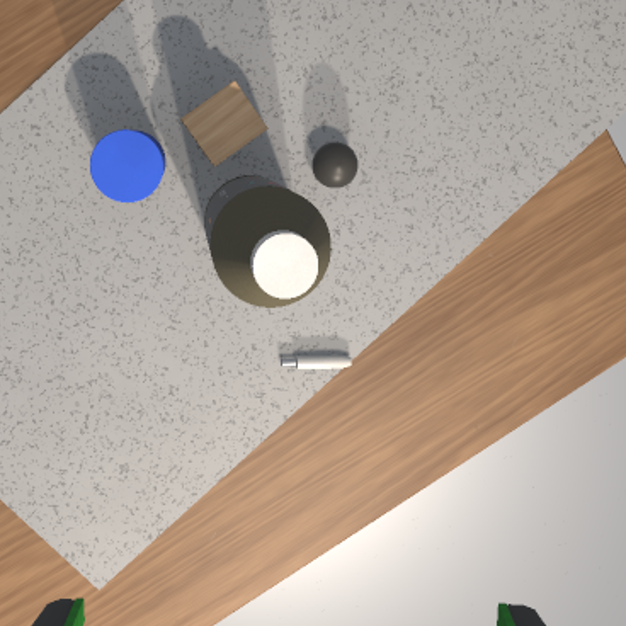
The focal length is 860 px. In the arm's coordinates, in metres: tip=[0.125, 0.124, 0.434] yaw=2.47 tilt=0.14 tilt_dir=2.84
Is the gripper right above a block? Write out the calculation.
Block: at (223, 123)
Spot straight below the gripper: (206, 248)
Gap right in the image ≈ 0.009 m
Gap up in the image ≈ 0.083 m
Image right, in the arm's axes = (cos(yaw), sin(yaw)) = (cos(2.47), sin(2.47)) = (-0.783, 0.622)
Image up, in the arm's axes = (-sin(yaw), cos(yaw)) = (-0.622, -0.783)
Move = gap right · image right + gap up · image up = 0.009 · (-0.783, 0.622) + 0.083 · (-0.622, -0.783) = (-0.059, -0.059) m
Target = tip + move = (0.125, 0.124) + (-0.059, -0.059) = (0.066, 0.065) m
Distance to move = √((-0.059)² + (-0.059)²) = 0.083 m
Lined up (within 0.02 m)? 0.083 ≥ 0.02, so no
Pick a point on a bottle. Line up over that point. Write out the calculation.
Bottle: at (276, 252)
Spot straight below the gripper: (206, 248)
Gap right in the image ≈ 0.026 m
Gap up in the image ≈ 0.024 m
Image right, in the arm's axes = (cos(yaw), sin(yaw)) = (cos(2.47), sin(2.47)) = (-0.783, 0.622)
Image up, in the arm's axes = (-sin(yaw), cos(yaw)) = (-0.622, -0.783)
Move = gap right · image right + gap up · image up = 0.026 · (-0.783, 0.622) + 0.024 · (-0.622, -0.783) = (-0.035, -0.003) m
Target = tip + move = (0.125, 0.124) + (-0.035, -0.003) = (0.090, 0.121) m
Distance to move = √((-0.035)² + (-0.003)²) = 0.035 m
Lined up before the move (within 0.02 m)? 0.035 ≥ 0.02, so no
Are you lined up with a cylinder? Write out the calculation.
Cylinder: at (128, 165)
Spot straight below the gripper: (206, 248)
Gap right in the image ≈ -0.047 m
Gap up in the image ≈ 0.059 m
Image right, in the arm's axes = (cos(yaw), sin(yaw)) = (cos(2.47), sin(2.47)) = (-0.783, 0.622)
Image up, in the arm's axes = (-sin(yaw), cos(yaw)) = (-0.622, -0.783)
Move = gap right · image right + gap up · image up = -0.047 · (-0.783, 0.622) + 0.059 · (-0.622, -0.783) = (0.000, -0.075) m
Target = tip + move = (0.125, 0.124) + (0.000, -0.075) = (0.125, 0.049) m
Distance to move = √(0.000² + (-0.075)²) = 0.075 m
Lined up (within 0.02 m)? 0.075 ≥ 0.02, so no
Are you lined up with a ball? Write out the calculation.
Ball: at (334, 165)
Spot straight below the gripper: (206, 248)
Gap right in the image ≈ 0.081 m
Gap up in the image ≈ 0.057 m
Image right, in the arm's axes = (cos(yaw), sin(yaw)) = (cos(2.47), sin(2.47)) = (-0.783, 0.622)
Image up, in the arm's axes = (-sin(yaw), cos(yaw)) = (-0.622, -0.783)
Move = gap right · image right + gap up · image up = 0.081 · (-0.783, 0.622) + 0.057 · (-0.622, -0.783) = (-0.099, 0.006) m
Target = tip + move = (0.125, 0.124) + (-0.099, 0.006) = (0.026, 0.130) m
Distance to move = √((-0.099)² + 0.006²) = 0.099 m
Lined up (within 0.02 m)? 0.099 ≥ 0.02, so no
